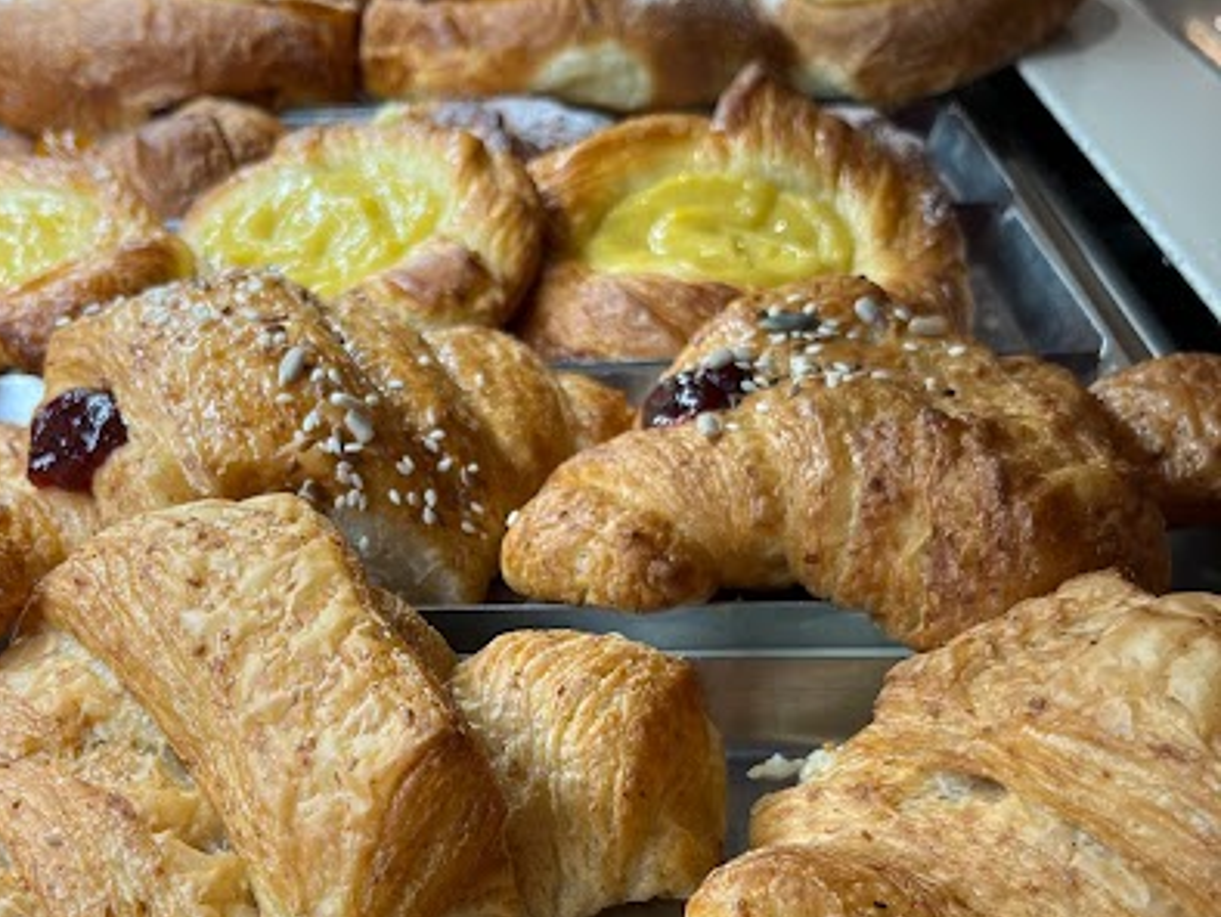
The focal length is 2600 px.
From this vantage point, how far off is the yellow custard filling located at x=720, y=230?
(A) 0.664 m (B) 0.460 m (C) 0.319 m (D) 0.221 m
A
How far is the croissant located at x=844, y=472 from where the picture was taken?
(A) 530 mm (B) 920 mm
A
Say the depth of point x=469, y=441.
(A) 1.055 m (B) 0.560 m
B
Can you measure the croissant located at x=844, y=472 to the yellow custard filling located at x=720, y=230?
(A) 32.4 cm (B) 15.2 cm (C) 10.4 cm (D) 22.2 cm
B
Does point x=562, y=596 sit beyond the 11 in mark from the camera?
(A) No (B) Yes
B
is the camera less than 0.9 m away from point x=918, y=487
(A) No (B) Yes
B
